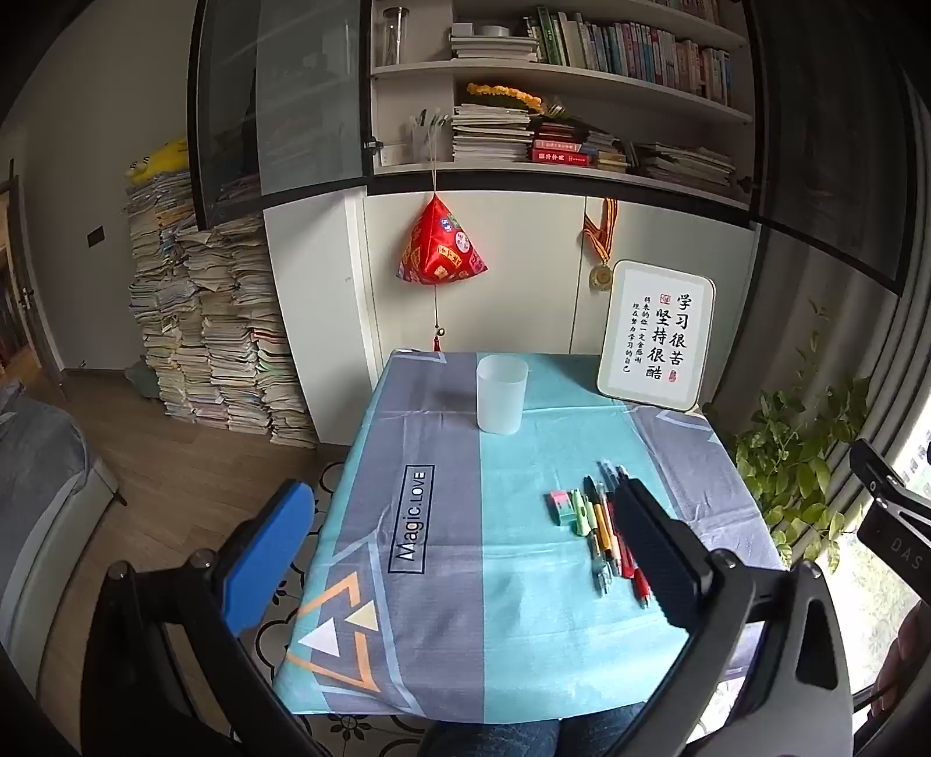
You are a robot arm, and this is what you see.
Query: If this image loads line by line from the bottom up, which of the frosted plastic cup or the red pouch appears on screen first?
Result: The frosted plastic cup
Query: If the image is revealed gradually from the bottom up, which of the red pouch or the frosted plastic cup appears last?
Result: The red pouch
